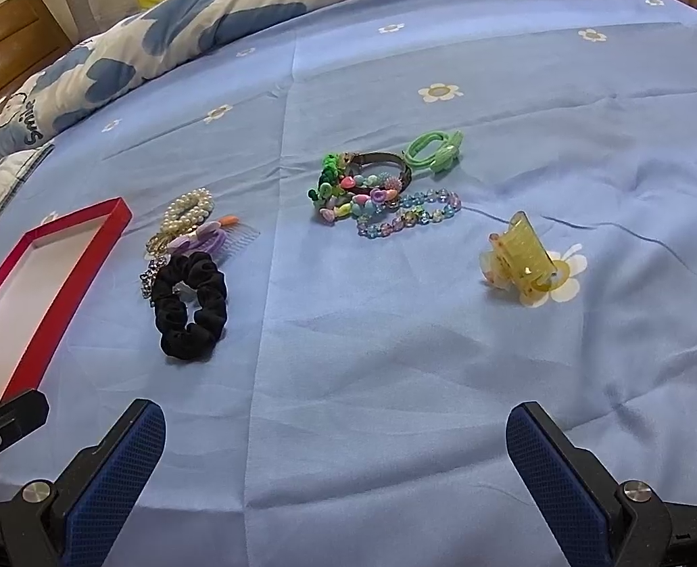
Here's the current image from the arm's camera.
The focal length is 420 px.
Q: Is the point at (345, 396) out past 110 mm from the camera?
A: yep
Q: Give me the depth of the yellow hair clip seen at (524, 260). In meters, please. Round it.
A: around 0.21 m
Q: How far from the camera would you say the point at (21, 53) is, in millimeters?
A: around 1079 mm
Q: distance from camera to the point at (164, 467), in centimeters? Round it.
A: around 20 cm
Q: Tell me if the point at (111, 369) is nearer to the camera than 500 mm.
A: yep
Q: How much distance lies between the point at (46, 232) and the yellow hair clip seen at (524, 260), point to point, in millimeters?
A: around 578 mm
